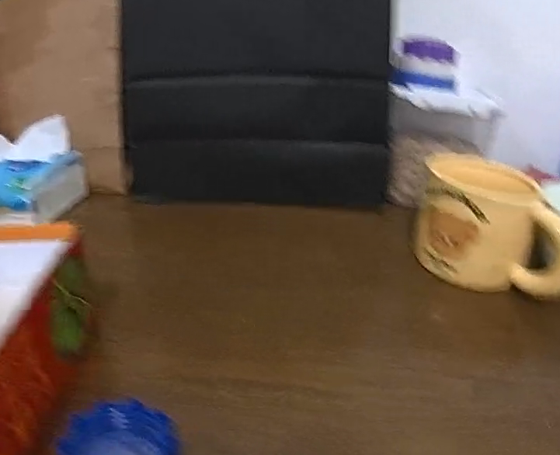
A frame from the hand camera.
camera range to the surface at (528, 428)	215 mm.
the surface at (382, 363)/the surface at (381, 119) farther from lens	The surface at (381, 119).
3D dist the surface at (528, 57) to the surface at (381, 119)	229 mm.
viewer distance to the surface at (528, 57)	484 mm.
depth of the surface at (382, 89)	419 mm.
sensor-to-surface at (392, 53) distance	406 mm.
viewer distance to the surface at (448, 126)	430 mm.
